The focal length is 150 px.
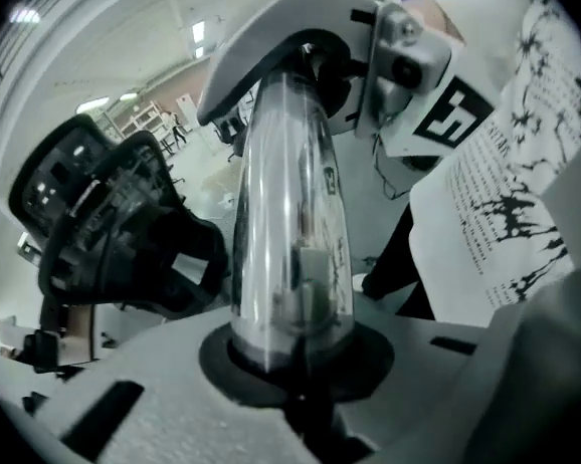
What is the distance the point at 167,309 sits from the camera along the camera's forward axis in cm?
49.5

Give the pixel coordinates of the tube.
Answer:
[292, 217]

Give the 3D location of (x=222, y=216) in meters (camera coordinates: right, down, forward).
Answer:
(-0.712, -0.158, 1.505)

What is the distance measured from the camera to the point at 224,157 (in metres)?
2.839

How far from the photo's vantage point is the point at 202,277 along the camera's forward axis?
1.937 feet

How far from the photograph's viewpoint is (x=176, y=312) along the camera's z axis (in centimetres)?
51.6

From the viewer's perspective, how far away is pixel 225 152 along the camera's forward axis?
2.968 meters

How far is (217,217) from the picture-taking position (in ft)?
4.955

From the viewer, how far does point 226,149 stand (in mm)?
3027

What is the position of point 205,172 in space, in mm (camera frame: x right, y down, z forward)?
(-1732, -1200, 2708)

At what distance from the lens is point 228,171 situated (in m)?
2.154
